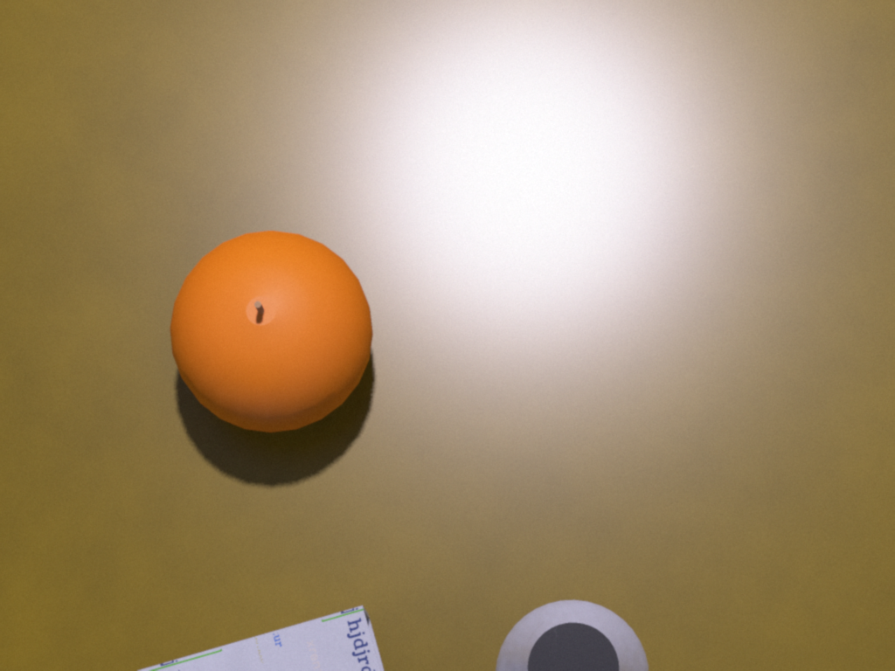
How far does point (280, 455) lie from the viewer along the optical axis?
0.936m

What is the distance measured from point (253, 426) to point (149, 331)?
75mm

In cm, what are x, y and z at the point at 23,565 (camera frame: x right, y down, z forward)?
(-16.3, 8.9, 93.1)

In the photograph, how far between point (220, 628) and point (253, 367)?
0.112 meters

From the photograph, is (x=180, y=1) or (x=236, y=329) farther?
(x=180, y=1)

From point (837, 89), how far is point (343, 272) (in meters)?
0.216

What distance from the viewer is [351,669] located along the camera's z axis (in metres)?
0.888

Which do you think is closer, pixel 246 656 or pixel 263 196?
pixel 246 656

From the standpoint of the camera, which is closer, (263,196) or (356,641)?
(356,641)

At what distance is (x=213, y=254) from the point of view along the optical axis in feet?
2.944

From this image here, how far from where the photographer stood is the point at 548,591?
0.921m

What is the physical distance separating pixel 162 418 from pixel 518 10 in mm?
217

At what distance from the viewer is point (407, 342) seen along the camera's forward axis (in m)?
0.944

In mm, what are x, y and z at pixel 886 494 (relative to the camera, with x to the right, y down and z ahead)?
(168, 61, 924)

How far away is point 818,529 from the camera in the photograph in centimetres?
92.2

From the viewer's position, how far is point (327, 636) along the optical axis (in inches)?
35.07

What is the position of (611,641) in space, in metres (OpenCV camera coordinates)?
(0.055, 0.103, 0.813)

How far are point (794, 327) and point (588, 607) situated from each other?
0.556ft

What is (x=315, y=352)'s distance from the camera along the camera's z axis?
34.62 inches

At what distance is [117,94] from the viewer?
0.970 metres

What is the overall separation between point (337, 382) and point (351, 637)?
0.094 metres
